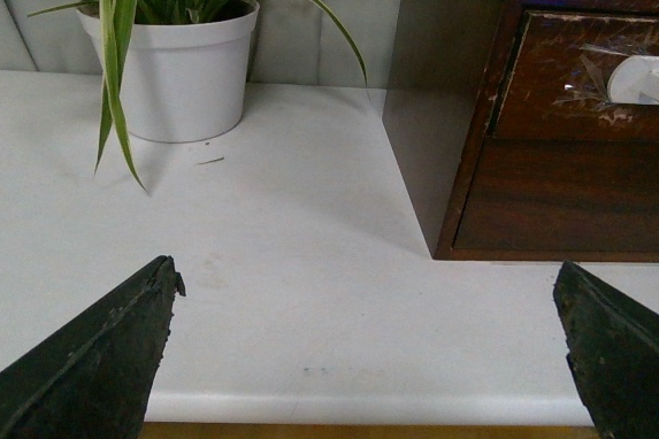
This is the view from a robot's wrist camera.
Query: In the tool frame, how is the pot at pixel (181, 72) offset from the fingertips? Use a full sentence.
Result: The fingertips will meet the pot at pixel (181, 72) after a gripper-frame move of 14.2 cm left, 5.7 cm down and 35.9 cm forward.
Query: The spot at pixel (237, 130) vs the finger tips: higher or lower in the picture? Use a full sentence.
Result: In the picture, the spot at pixel (237, 130) appears higher than the finger tips.
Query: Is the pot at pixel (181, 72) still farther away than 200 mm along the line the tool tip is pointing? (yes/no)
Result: Yes
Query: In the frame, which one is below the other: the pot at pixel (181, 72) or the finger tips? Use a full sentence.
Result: In the frame, the finger tips are below the pot at pixel (181, 72).
